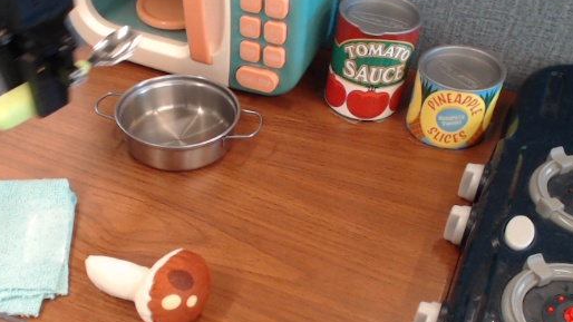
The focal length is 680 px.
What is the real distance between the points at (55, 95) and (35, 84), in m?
0.02
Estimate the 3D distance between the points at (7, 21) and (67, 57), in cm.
4.7
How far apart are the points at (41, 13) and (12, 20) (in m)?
0.02
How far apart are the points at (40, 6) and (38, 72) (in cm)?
4.1
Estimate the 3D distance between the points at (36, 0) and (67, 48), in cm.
4.0
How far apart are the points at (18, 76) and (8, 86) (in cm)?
1.1
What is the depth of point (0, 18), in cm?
43.3
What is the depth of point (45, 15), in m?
0.43
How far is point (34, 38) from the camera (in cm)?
42.3
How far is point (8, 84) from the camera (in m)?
0.48
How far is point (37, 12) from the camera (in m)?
0.43
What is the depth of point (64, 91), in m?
0.47
